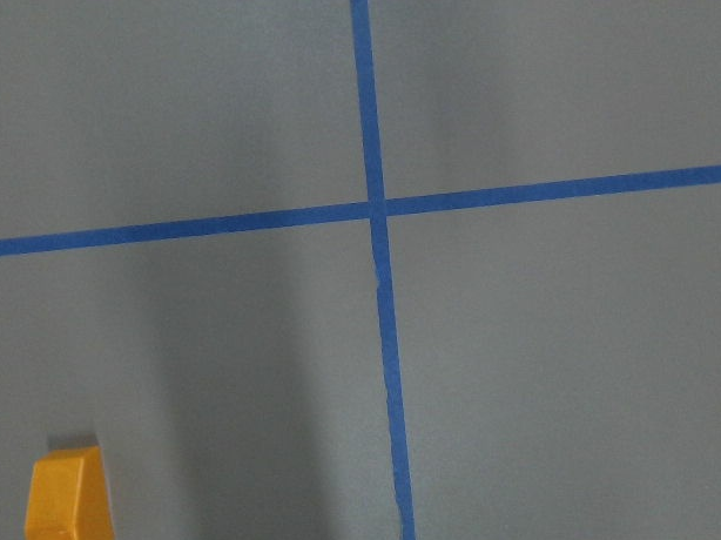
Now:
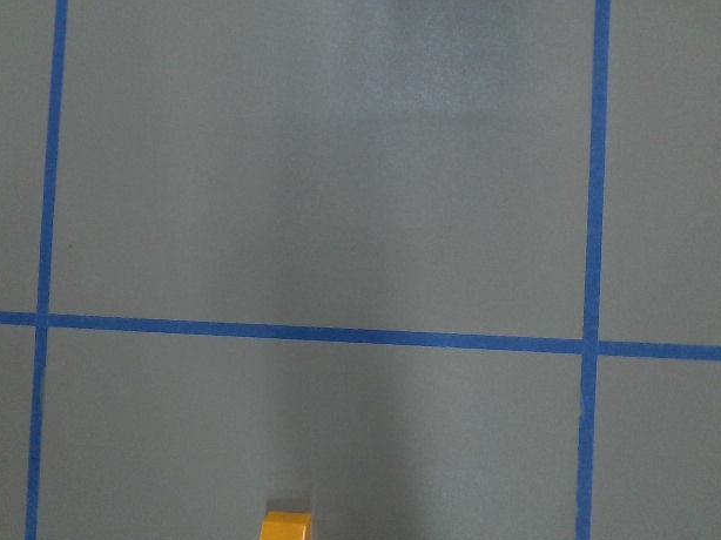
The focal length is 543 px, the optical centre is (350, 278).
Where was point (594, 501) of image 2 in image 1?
[405, 380]
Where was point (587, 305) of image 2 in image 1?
[369, 161]
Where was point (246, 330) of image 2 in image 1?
out of view
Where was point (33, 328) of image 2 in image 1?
out of view
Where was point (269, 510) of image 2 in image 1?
[51, 450]
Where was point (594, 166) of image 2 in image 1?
out of view
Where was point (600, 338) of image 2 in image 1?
[386, 197]
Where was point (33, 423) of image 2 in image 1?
out of view
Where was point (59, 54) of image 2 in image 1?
out of view
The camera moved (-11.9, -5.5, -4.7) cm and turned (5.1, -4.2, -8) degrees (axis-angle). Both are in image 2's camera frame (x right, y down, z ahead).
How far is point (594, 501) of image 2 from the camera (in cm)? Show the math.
In image 1: (405, 380)
Lens distortion: small
Corrected for the turn = (405, 380) rotated by (-5.1, 4.2, 8) degrees = (428, 442)
Shift in x = 428 - 594 = -166 px
Pixels from centre = 428 - 350 = 78 px
Depth = (focal length × move right - pixels from centre × move ahead) / shift = (543 × (-11.9) - 78 × (-4.7)) / (-166) = (-6461.7 - (-366.6)) / (-166) = -6095.1 / (-166) = 36.7 cm
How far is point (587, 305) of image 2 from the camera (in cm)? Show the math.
In image 1: (369, 161)
Lens distortion: small
Corrected for the turn = (369, 161) rotated by (-5.1, 4.2, 8) degrees = (421, 217)
Shift in x = 421 - 587 = -166 px
Pixels from centre = 421 - 350 = 71 px
Depth = (focal length × move right - pixels from centre × move ahead) / shift = (543 × (-11.9) - 71 × (-4.7)) / (-166) = (-6461.7 - (-333.7)) / (-166) = -6128 / (-166) = 36.9 cm
